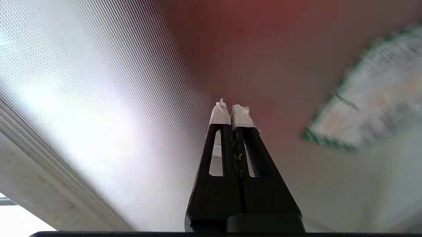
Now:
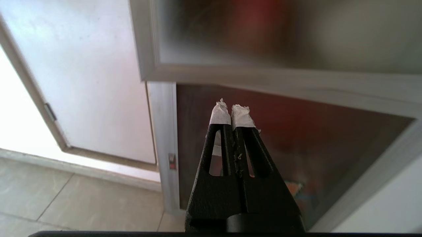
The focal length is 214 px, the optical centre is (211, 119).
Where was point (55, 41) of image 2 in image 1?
[111, 169]
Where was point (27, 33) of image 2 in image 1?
[91, 169]
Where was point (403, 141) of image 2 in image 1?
out of view
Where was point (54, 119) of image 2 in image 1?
[123, 218]
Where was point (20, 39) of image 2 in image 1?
[87, 174]
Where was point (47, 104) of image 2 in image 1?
[115, 209]
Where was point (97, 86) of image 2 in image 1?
[150, 191]
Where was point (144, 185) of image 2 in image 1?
out of view
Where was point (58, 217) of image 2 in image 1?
out of view
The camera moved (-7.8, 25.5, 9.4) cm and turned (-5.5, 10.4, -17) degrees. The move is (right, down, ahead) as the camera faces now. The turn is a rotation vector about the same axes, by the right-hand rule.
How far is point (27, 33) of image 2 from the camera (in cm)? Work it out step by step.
Match in image 1: (91, 169)
Lens distortion: small
With the camera's turn undone = (91, 169) rotated by (5.5, -10.4, 17) degrees = (28, 105)
Disparity in y = 105 - 33 = 72 px
Pixels from centre = 105 - 119 = -14 px
Depth = (focal length * move down - pixels from centre * move ahead) / disparity = (214 * 25.5 - (-14) * 9.4) / 72 = (5457 - (-131.6)) / 72 = 5588.6 / 72 = 77.6 cm
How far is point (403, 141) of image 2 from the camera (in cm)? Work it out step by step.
Match in image 1: out of view, so can't triangulate
Depth by eye ≈ 49.0 cm
